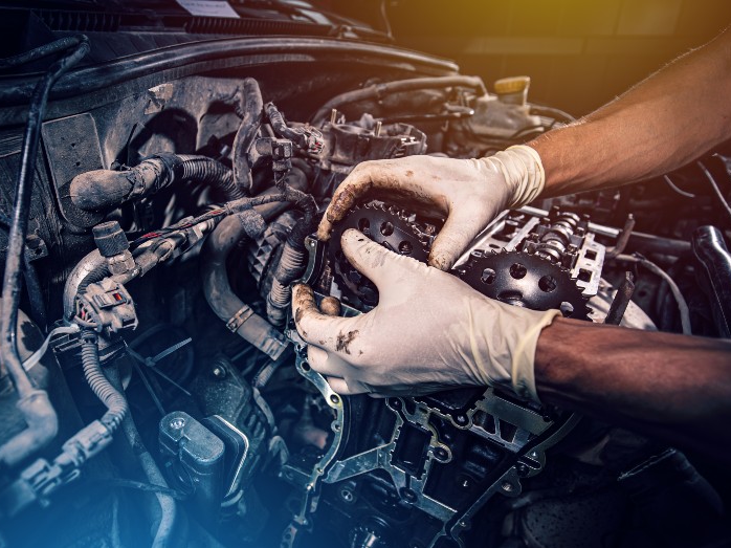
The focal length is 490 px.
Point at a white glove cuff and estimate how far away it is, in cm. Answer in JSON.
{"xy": [529, 356], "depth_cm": 35.1}
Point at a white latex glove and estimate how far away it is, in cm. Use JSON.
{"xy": [418, 332], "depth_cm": 39.2}
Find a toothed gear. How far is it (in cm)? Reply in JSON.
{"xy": [525, 282], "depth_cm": 40.2}
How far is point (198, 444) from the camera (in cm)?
46.2
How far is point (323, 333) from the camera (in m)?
0.43
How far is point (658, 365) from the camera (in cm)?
31.5
